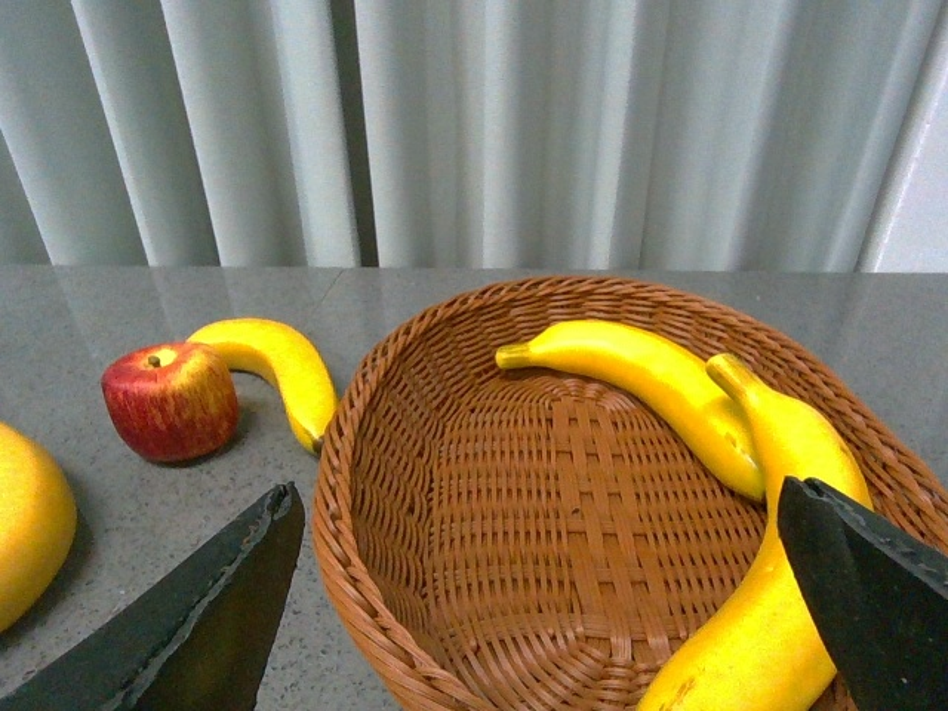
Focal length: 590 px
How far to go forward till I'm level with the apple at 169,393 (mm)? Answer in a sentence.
Measured along the approach axis, the fingertips are short of the apple at 169,393 by 193 mm.

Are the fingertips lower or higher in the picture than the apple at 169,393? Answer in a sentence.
The fingertips are lower in the picture.

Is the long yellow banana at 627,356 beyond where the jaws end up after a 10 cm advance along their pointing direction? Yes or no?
Yes.

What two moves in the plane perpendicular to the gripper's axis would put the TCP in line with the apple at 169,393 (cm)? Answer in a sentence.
In gripper coordinates, pointing the fingers straight at the apple at 169,393 calls for a shift of 17.6 cm to the left and 10.5 cm down.

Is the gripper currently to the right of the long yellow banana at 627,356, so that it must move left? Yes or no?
No.

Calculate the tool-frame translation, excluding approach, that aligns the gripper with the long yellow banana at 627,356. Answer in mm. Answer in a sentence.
To center the long yellow banana at 627,356 on the tool axis, the gripper moves 87 mm to the right and 112 mm down.

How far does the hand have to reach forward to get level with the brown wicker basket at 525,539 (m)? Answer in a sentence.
In the pointing direction, the distance still to close between the jaws and the brown wicker basket at 525,539 is 0.127 m.

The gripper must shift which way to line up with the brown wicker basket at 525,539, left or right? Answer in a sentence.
The brown wicker basket at 525,539 lies to the gripper's right.

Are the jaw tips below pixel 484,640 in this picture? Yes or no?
No.

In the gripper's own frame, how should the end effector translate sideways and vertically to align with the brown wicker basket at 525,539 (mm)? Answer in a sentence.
Aligning the claw with the brown wicker basket at 525,539 in the gripper's frame takes 16 mm to the right and 146 mm down.

